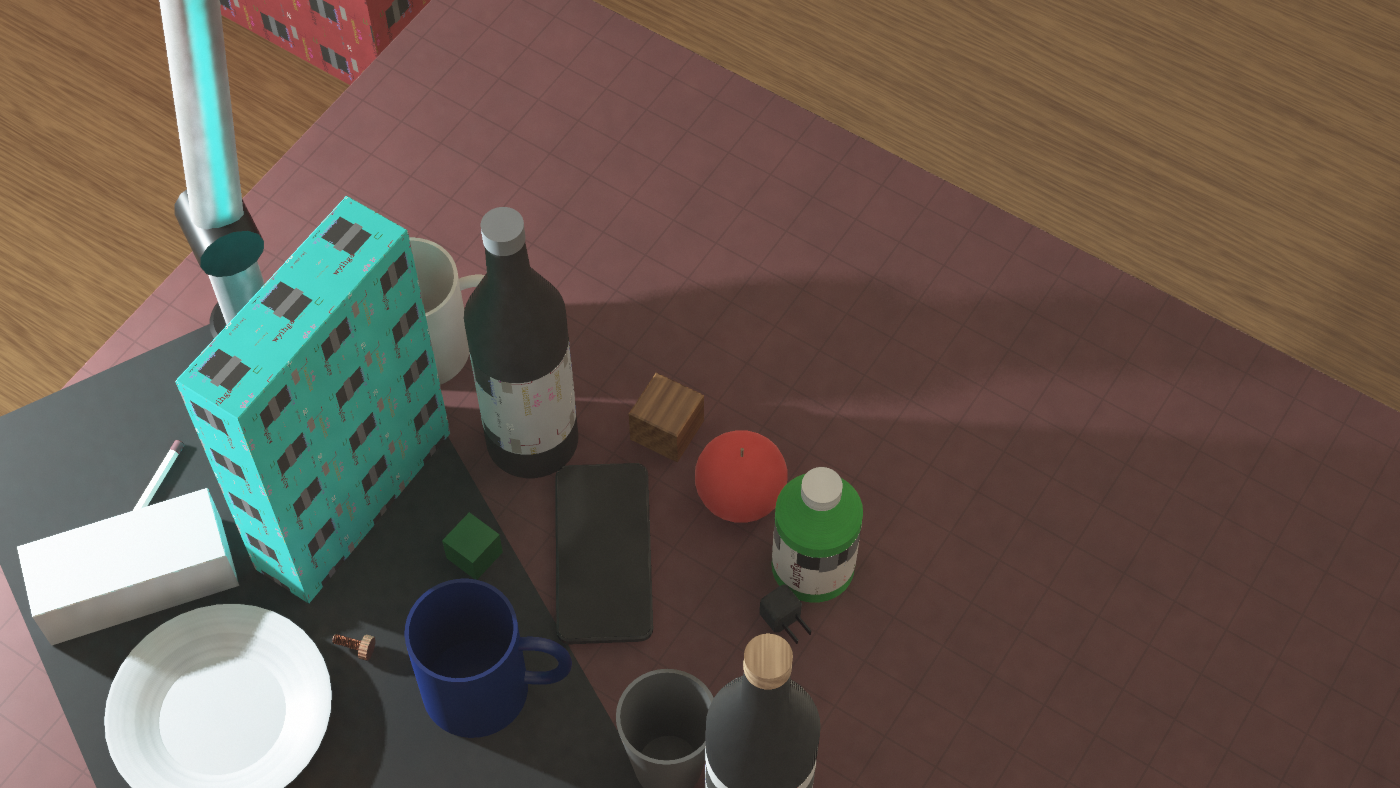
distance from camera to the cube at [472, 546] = 1.59 m
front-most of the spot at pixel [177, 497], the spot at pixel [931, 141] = the spot at pixel [177, 497]
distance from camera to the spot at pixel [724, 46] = 2.98 m
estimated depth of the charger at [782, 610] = 1.57 m
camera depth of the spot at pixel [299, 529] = 1.52 m
